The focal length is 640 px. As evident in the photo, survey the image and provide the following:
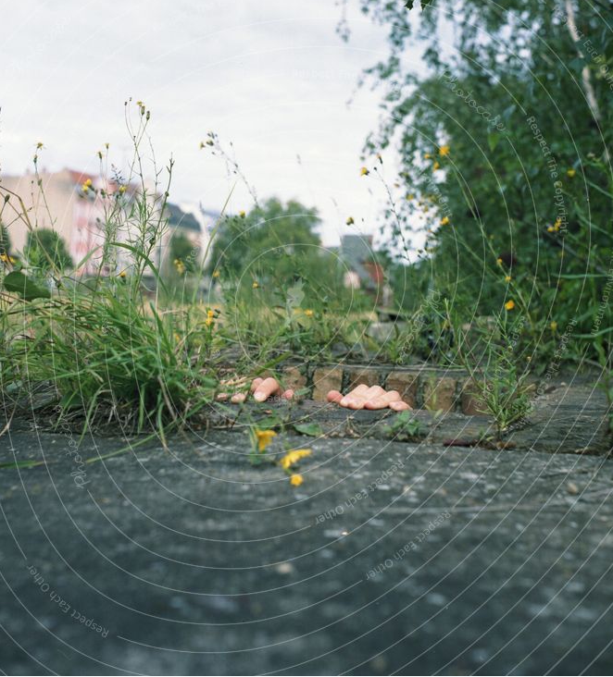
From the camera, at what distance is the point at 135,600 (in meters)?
0.88

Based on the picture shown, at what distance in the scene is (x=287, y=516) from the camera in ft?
3.76

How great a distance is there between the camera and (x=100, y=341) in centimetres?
176

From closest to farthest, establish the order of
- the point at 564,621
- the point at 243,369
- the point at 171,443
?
the point at 564,621 → the point at 171,443 → the point at 243,369

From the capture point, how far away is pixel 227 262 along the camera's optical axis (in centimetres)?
304

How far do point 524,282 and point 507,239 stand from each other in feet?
2.69

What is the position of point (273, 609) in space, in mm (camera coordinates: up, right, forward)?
(-360, -44, 860)

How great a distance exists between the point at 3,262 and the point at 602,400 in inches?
80.3

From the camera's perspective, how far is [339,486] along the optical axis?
50.8 inches

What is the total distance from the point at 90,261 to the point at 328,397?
0.96m

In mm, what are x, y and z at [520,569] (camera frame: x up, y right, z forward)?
(-347, 322, 980)

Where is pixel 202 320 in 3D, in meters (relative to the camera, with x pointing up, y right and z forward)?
(0.06, -0.35, 2.18)

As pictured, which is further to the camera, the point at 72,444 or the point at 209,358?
the point at 209,358

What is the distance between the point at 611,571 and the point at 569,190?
10.3 ft

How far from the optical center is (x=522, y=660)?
2.59 feet

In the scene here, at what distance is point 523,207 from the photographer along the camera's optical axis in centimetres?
375

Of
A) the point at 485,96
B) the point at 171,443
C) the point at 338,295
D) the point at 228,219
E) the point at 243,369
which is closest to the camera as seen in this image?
the point at 171,443

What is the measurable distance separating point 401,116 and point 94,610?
5.40 m

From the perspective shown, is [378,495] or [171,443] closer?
[378,495]

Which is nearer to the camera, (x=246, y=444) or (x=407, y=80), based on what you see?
(x=246, y=444)

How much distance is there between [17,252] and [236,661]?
63.7 inches

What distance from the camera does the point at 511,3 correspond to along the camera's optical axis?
5.48m

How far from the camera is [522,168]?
3296mm
